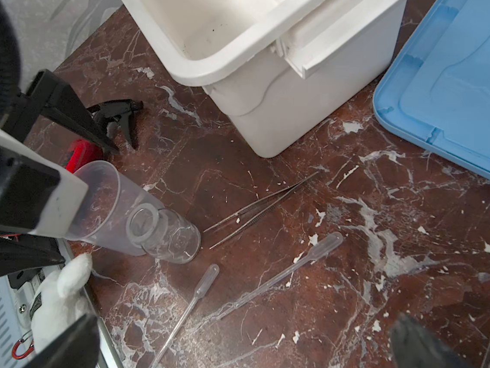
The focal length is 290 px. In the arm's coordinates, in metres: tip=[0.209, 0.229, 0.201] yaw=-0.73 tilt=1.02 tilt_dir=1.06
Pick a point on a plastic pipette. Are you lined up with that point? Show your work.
Plastic pipette: at (210, 274)
Going straight down, the gripper lands at: (314, 333)
Offset right in the image ≈ -0.096 m
Offset up in the image ≈ 0.051 m
Image right, in the arm's axes = (cos(yaw), sin(yaw)) = (cos(-0.73), sin(-0.73)) = (0.745, -0.667)
Image up, in the arm's axes = (-sin(yaw), cos(yaw)) = (0.667, 0.745)
Move = offset right × image right + offset up × image up = -0.096 × (0.745, -0.667) + 0.051 × (0.667, 0.745) = (-0.038, 0.102) m
Target = tip + move = (0.209, 0.229) + (-0.038, 0.102) = (0.171, 0.331) m
Length of the move = √((-0.038)² + 0.102²) = 0.109 m
Lined up (within 0.02 m)? 0.109 ≥ 0.02, so no
